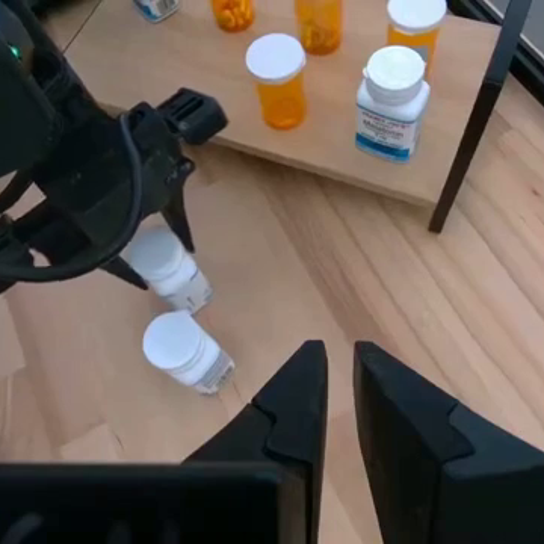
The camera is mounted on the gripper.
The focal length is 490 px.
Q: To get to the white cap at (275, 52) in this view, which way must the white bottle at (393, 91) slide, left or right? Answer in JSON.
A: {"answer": "left"}
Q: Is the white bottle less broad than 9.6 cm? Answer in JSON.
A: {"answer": true}
